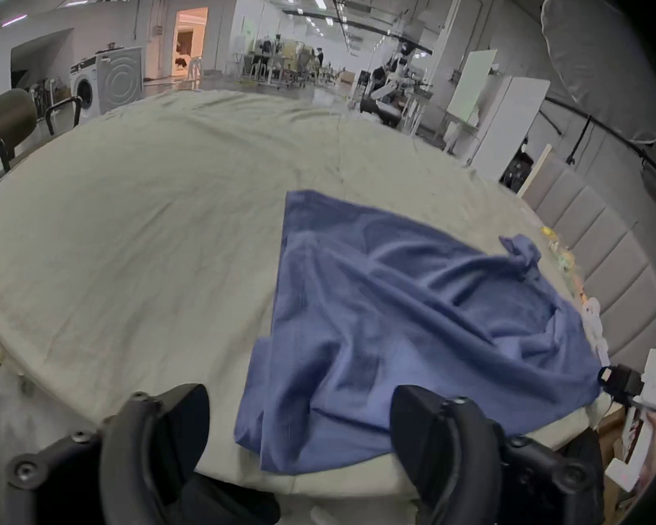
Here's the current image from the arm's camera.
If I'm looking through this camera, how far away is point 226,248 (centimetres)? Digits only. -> 21.3
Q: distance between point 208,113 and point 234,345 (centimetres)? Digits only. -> 62.0
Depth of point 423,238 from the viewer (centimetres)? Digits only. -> 30.4
